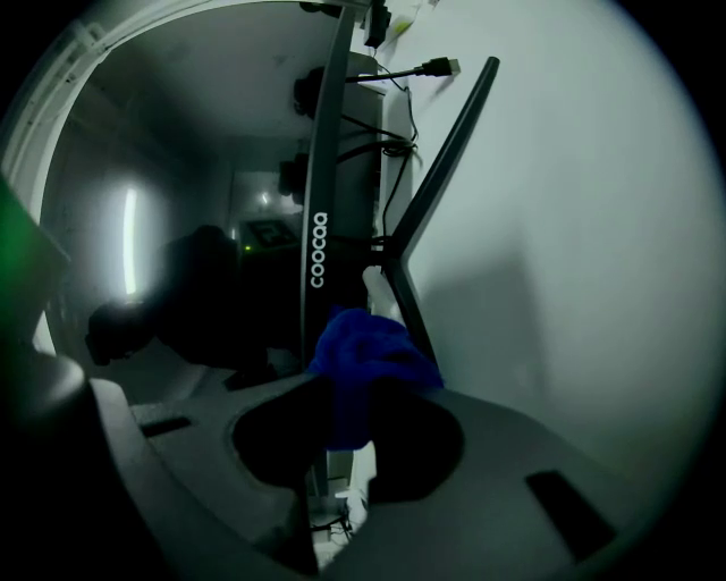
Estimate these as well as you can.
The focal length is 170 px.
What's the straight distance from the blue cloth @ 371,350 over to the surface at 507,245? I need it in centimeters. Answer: about 10.3 cm
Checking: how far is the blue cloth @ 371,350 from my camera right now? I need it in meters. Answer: about 0.095 m
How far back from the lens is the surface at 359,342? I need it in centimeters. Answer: about 9.6 cm
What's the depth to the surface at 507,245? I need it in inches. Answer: about 3.2 in
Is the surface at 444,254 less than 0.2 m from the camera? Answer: yes
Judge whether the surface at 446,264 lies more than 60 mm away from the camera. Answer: yes
